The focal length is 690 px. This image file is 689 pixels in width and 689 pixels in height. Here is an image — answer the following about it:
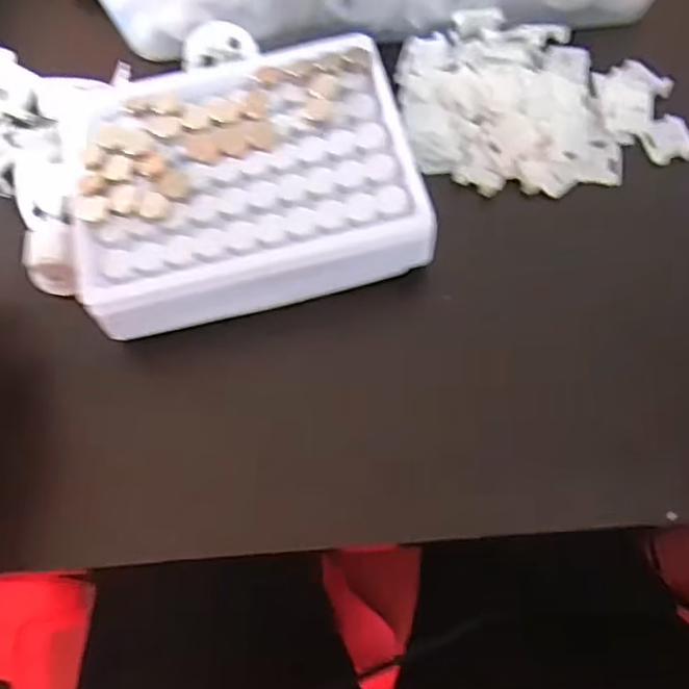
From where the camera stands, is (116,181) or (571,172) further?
(571,172)

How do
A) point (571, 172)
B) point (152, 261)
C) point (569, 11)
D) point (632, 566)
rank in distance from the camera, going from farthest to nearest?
point (632, 566) > point (569, 11) > point (571, 172) > point (152, 261)

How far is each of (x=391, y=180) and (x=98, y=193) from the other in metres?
0.111

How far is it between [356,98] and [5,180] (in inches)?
6.15

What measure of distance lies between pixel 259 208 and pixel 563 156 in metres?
0.131

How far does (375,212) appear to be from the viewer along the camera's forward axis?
25.7 cm

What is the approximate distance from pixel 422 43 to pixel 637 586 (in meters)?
0.376

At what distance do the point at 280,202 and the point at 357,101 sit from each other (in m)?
0.055

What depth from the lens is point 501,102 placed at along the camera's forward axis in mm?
302

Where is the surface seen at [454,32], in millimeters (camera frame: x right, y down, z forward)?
(51, -145, 321)

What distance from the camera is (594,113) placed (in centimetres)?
30.1

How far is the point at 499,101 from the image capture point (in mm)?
302

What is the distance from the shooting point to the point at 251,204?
10.31 inches

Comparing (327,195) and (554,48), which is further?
(554,48)

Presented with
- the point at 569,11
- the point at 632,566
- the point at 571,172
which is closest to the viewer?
the point at 571,172

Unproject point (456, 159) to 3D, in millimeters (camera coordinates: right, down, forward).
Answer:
(48, -79, 296)

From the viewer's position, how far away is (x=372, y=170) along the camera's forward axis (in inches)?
10.46

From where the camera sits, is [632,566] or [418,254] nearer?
[418,254]

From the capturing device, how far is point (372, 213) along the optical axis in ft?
0.844

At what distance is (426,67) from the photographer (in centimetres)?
31.2

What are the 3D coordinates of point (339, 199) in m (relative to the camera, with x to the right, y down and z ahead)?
(-0.002, -0.055, 0.260)

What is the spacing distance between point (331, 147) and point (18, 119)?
6.01 inches

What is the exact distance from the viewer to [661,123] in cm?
30.0
